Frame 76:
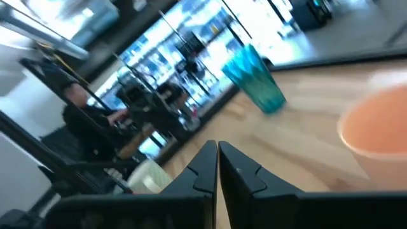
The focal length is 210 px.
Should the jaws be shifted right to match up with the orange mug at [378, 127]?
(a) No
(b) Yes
b
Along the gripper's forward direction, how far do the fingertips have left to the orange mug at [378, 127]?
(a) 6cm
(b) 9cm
b
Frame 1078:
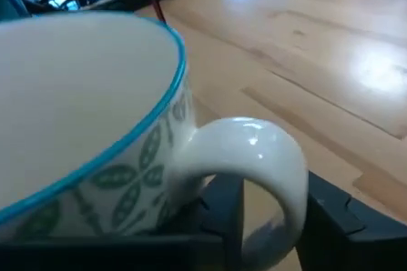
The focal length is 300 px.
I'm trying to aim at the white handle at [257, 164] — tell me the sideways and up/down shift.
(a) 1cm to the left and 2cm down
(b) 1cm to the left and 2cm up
b
